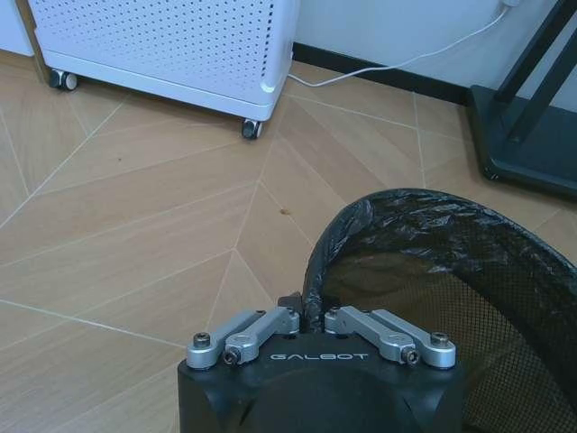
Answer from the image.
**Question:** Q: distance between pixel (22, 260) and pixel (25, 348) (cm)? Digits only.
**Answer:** 16

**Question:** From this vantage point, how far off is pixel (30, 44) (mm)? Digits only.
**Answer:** 808

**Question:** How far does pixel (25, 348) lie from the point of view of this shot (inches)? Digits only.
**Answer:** 20

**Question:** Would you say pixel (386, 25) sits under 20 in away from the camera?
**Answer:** no

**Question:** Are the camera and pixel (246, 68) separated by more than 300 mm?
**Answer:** yes

